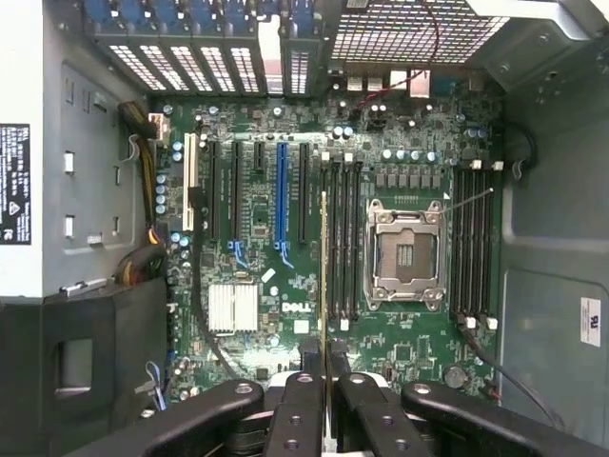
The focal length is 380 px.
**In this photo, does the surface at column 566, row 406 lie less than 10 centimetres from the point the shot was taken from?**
No

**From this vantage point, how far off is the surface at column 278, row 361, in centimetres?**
35.1

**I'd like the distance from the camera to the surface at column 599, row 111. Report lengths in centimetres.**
23.8

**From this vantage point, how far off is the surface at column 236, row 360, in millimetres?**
350

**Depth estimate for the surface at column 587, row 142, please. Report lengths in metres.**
0.249

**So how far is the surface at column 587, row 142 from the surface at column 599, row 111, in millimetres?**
20

